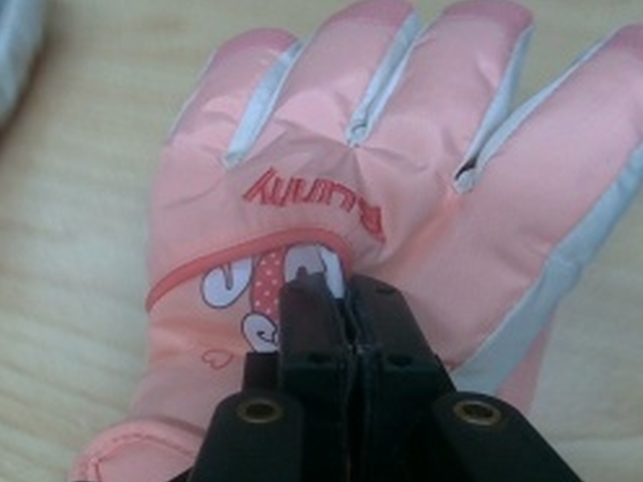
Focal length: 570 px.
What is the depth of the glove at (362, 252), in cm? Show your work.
True size ~ 10.3 cm
Edge pixels: (154, 195), (553, 305)
Apparent size = sqrt((553 - 154)**2 + (305 - 195)**2) = 414 px
Depth = focal length * true size / apparent size = 570 * 10.3 / 414 = 14.2 cm
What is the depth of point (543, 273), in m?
0.115
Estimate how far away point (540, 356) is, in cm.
15.4
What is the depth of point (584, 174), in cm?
11.3
